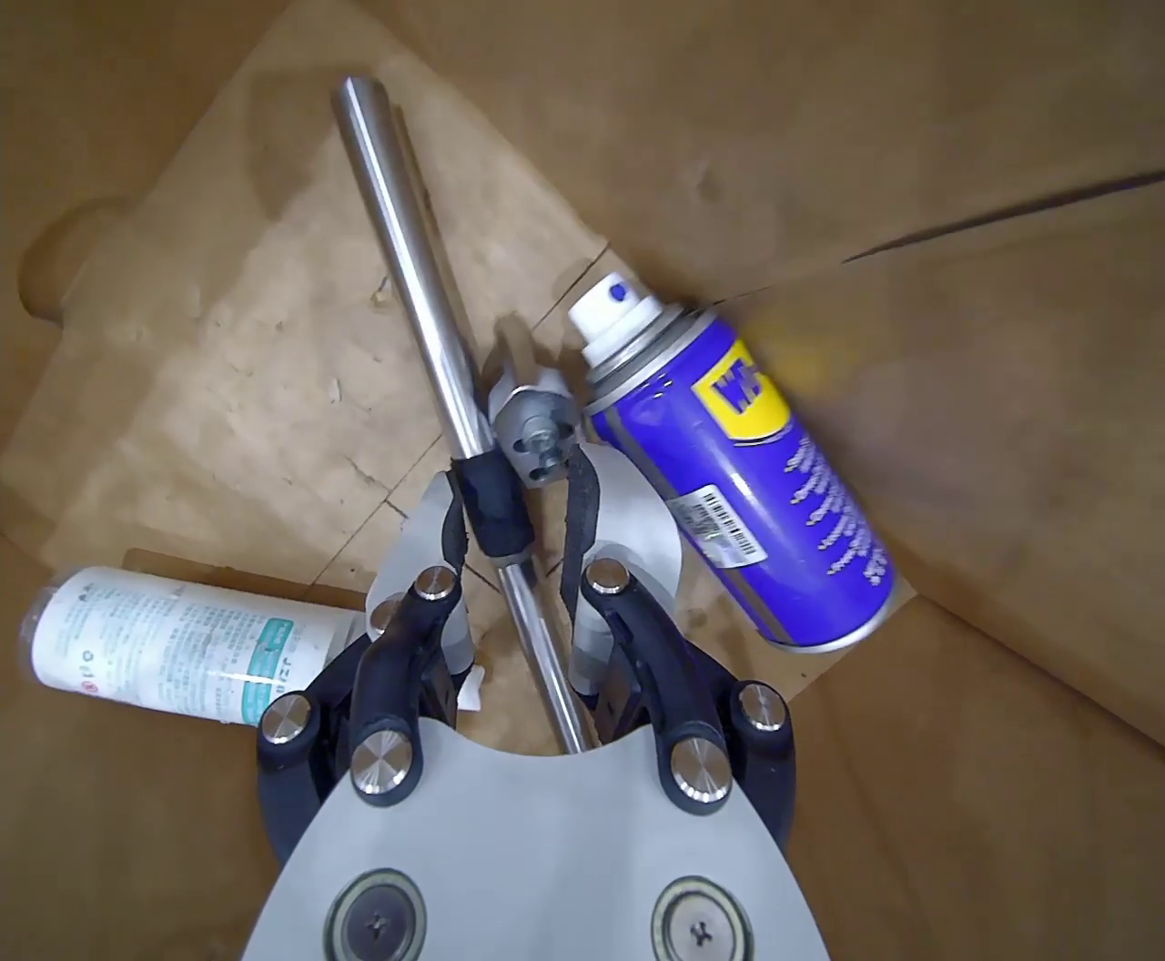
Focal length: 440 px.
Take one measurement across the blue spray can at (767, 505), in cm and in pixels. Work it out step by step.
Actual size ≈ 12.0 cm
Opposite edges: (588, 290), (872, 631)
Apparent size = sqrt((872 - 588)^2 + (631 - 290)^2) = 444 px
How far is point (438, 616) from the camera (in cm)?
7.9
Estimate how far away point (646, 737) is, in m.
0.065
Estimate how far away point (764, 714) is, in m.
0.067
